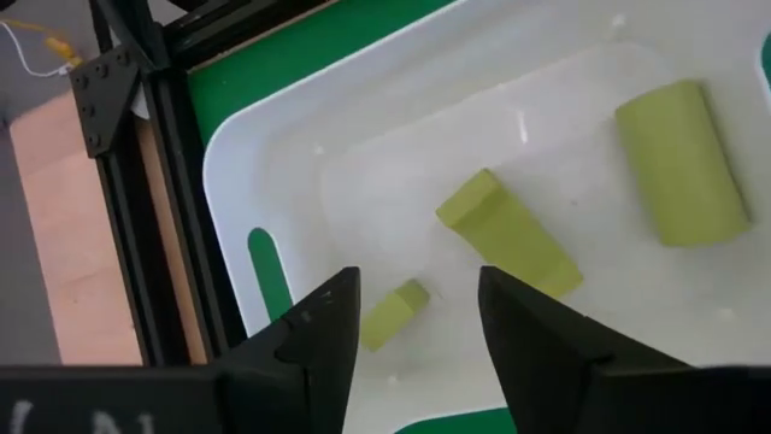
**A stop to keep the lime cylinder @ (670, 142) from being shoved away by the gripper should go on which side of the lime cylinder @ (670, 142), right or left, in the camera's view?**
Right.

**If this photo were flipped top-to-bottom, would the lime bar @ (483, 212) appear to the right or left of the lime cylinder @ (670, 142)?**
Left.

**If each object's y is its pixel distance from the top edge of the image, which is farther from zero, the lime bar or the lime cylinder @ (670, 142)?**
The lime bar.

